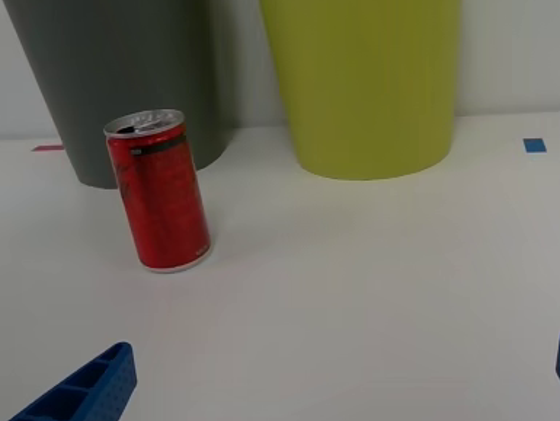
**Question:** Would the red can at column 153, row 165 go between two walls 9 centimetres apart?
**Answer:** Yep.

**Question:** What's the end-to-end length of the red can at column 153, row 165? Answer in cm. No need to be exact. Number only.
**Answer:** 11

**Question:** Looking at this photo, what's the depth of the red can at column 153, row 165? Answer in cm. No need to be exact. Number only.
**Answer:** 37

